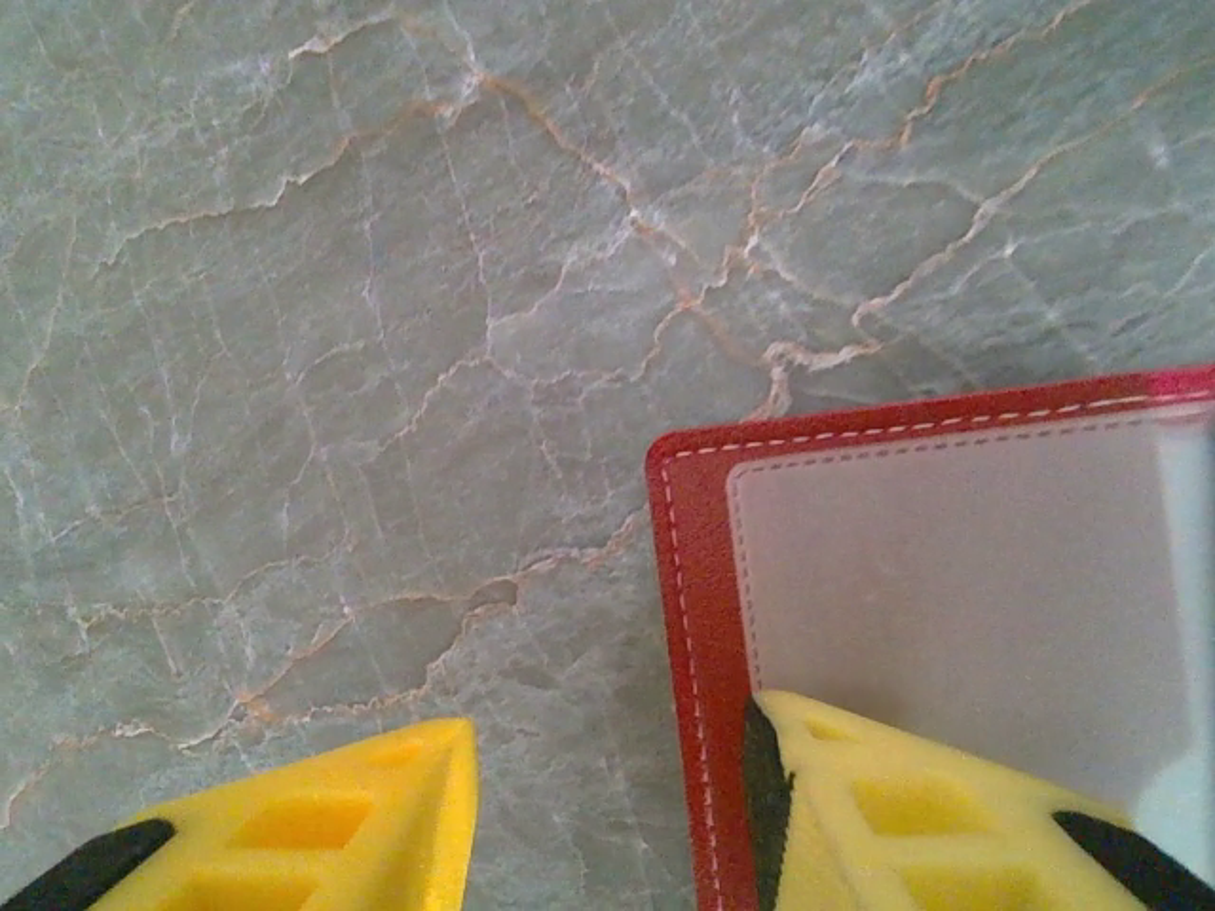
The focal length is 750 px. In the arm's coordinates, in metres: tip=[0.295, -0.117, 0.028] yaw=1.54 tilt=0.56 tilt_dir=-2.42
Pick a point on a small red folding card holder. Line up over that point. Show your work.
Small red folding card holder: at (972, 570)
Spot straight below the gripper: (658, 684)
Offset right in the picture: about 0.041 m
Offset up in the picture: about 0.020 m
Picture right, in the arm's axes = (cos(yaw), sin(yaw)) = (cos(1.54), sin(1.54)) = (0.031, 1.000)
Picture up, in the arm's axes = (-sin(yaw), cos(yaw)) = (-1.000, 0.031)
Move = offset right * picture right + offset up * picture up = 0.041 * (0.031, 1.000) + 0.020 * (-1.000, 0.031) = (-0.019, 0.042) m
Goal = tip + move = (0.295, -0.117) + (-0.019, 0.042) = (0.276, -0.075) m
Length of the move = sqrt((-0.019)^2 + 0.042^2) = 0.046 m
Already lined up (within 0.02 m)? 0.046 >= 0.02, so no
